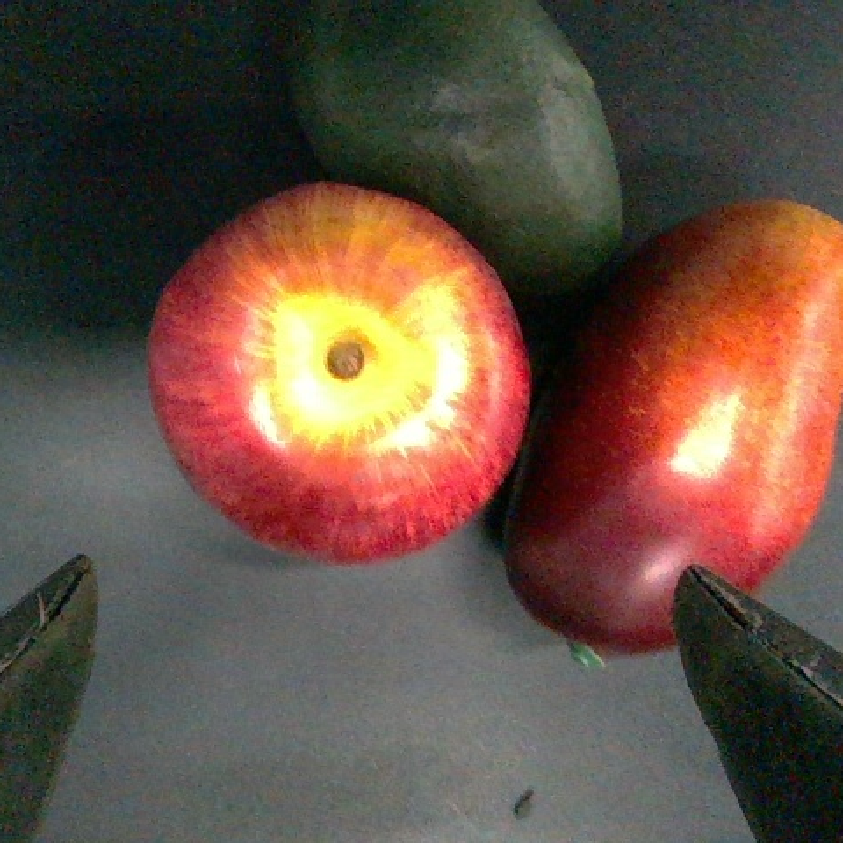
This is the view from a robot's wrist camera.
sensor-to-green fruit located at (457, 125) distance (mm): 137
the darker red fruit located at (689, 424) z distance from camera (mm): 142
straight-line distance the green fruit located at (457, 125) to the darker red fruit located at (689, 424) (mm): 76
true length of the darker red fruit located at (689, 424) (mm): 110
